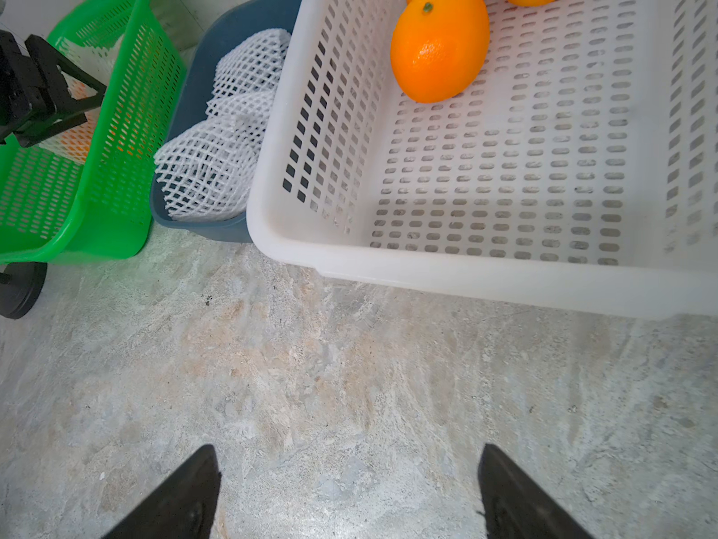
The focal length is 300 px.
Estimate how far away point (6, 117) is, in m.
0.32
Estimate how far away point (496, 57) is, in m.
0.26
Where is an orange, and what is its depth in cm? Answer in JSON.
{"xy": [439, 47], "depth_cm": 22.6}
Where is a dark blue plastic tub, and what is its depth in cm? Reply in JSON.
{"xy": [238, 19], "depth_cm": 34.2}
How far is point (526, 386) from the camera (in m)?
0.20
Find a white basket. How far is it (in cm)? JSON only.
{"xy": [588, 186], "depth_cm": 21.0}
